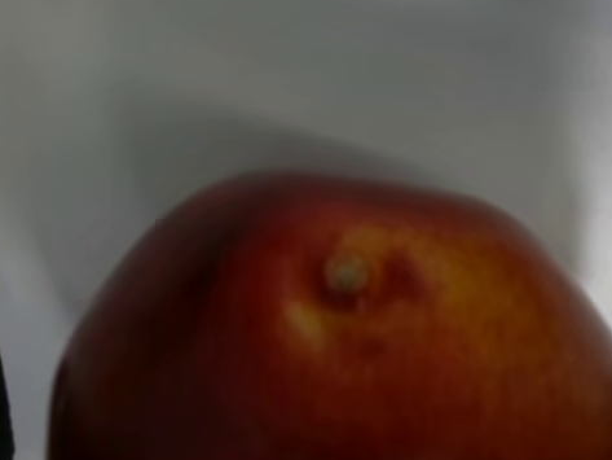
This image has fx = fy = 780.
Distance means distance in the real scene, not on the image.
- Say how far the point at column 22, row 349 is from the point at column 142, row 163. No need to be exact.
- It comes to 5 centimeters.
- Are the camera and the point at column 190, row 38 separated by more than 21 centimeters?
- No
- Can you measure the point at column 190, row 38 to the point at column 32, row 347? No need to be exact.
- ~7 centimeters
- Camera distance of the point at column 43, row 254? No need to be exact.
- Roughly 15 centimeters from the viewpoint.
